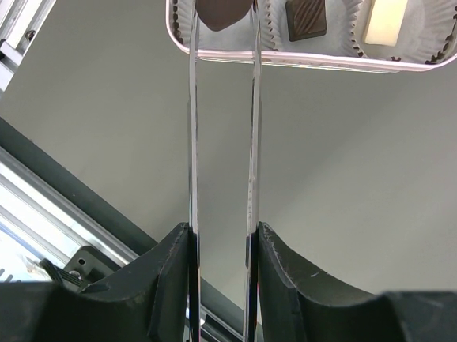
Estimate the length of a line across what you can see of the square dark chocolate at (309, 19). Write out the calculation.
Physical size ≈ 2.6 cm
Endpoints: (287, 21), (325, 19)
Size in pixels = sqrt((325 - 287)^2 + (21 - 19)^2) = 38 px
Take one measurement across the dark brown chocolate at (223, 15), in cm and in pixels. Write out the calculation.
Physical size ≈ 2.9 cm
Endpoints: (199, 15), (244, 15)
Size in pixels = 244 - 199 = 45 px
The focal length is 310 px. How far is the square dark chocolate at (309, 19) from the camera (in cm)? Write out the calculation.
Distance = focal length * physical size / size in pixels = 310 * 2.6 / 38 = 21.2 cm
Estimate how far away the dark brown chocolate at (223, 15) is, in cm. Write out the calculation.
Distance = focal length * physical size / size in pixels = 310 * 2.9 / 45 = 20.0 cm
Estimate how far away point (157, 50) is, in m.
0.250
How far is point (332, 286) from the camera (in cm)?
7.5
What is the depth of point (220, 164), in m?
0.276
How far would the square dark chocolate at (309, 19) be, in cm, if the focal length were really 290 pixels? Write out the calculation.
Distance = focal length * physical size / size in pixels = 290 * 2.6 / 38 = 19.8 cm
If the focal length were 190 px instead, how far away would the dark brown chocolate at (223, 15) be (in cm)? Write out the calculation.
Distance = focal length * physical size / size in pixels = 190 * 2.9 / 45 = 12.2 cm
